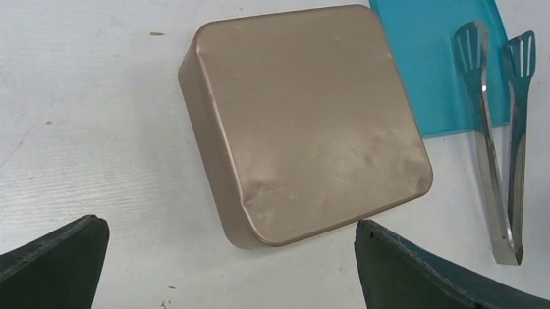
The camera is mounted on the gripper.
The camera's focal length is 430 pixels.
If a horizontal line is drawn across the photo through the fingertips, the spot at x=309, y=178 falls above it.
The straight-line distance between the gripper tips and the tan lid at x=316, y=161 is 20.1 cm.
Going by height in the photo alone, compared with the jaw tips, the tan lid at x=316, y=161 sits higher.
